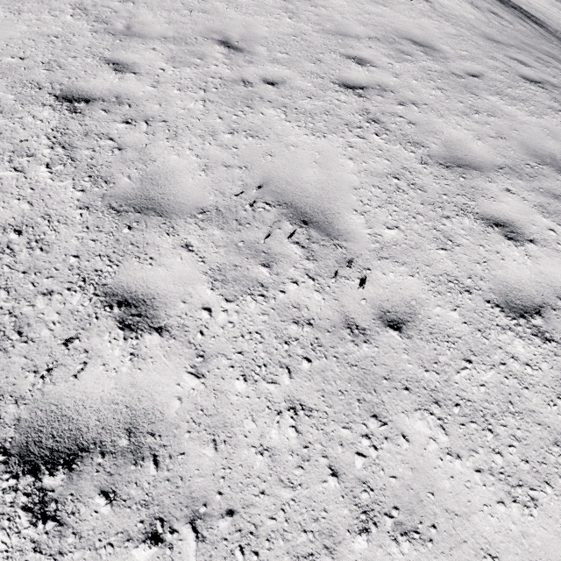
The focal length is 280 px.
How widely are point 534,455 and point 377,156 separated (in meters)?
3.48

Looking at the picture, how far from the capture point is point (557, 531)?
1.91 metres

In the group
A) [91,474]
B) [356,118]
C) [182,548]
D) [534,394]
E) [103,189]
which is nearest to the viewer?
[182,548]

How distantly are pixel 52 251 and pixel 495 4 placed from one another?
1431cm

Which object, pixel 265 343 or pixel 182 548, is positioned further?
pixel 265 343

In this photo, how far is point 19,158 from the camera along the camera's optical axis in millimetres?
3066

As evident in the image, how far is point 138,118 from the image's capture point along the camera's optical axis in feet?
11.9

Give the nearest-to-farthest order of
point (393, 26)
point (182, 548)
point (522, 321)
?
point (182, 548) < point (522, 321) < point (393, 26)

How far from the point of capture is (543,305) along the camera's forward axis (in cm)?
283

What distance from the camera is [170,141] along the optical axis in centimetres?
348

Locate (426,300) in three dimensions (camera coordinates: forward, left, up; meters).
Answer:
(2.72, -1.42, -0.19)

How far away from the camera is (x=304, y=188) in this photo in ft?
10.9

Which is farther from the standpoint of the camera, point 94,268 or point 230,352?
point 94,268

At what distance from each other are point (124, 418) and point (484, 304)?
329 centimetres

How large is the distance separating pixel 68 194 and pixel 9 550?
2.82 m

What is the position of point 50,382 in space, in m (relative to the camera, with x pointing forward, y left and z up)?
(2.03, 1.66, -0.74)

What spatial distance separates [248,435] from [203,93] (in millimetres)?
4480

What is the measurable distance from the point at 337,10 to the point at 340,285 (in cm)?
743

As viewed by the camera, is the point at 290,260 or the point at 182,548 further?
the point at 290,260

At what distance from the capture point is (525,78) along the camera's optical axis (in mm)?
5695

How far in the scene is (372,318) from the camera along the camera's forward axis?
257cm

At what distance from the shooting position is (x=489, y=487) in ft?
6.56

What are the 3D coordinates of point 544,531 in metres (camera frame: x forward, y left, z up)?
(1.91, -1.80, -1.71)
